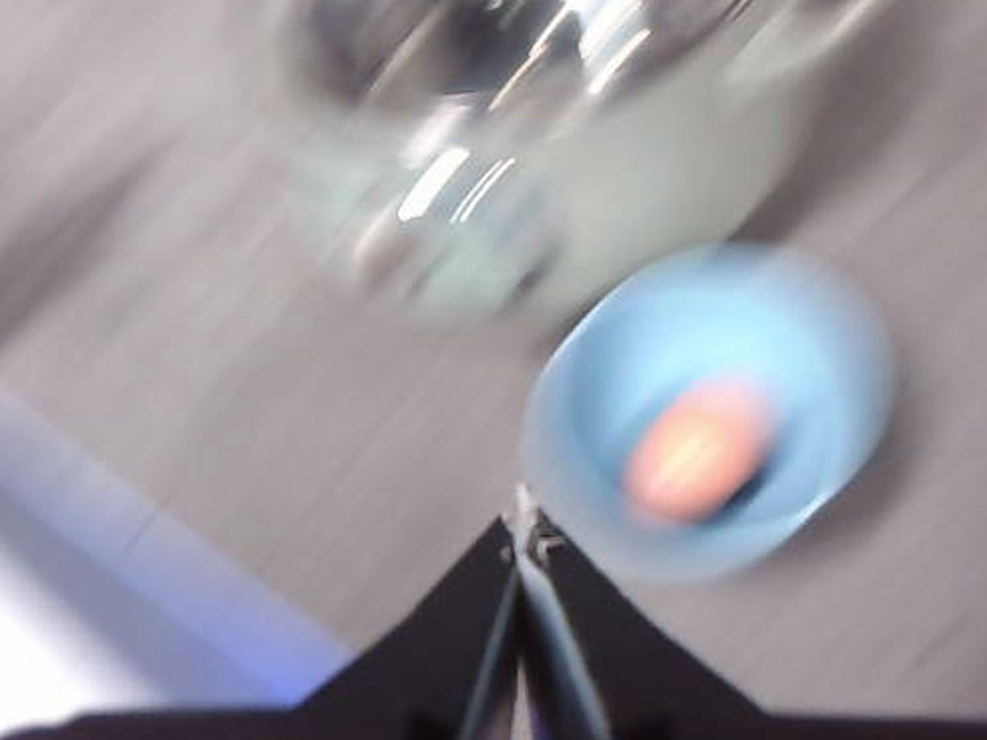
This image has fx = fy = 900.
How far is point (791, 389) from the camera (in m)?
0.37
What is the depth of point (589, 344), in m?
0.37
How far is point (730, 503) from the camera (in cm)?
36.2
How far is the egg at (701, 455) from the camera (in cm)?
35.0
